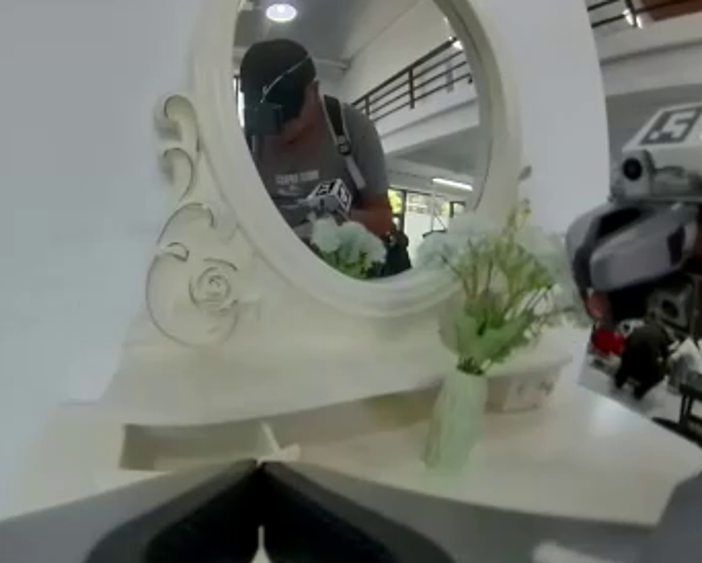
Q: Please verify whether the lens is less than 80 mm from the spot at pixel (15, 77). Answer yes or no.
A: No
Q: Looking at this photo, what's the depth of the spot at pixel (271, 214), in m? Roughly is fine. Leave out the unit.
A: 0.35
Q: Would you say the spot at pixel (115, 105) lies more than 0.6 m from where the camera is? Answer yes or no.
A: No
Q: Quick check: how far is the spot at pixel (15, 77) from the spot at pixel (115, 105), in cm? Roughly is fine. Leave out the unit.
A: 16
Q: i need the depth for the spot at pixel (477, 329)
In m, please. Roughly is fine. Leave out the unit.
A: 0.31
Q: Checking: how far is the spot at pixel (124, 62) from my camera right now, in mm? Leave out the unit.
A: 265
